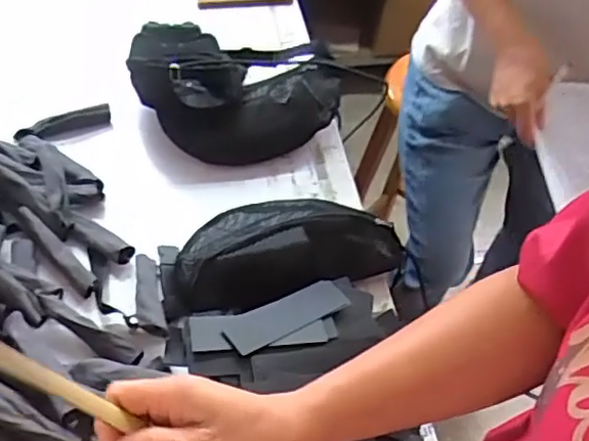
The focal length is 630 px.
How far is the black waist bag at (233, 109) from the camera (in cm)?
95.7
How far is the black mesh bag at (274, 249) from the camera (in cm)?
80.4
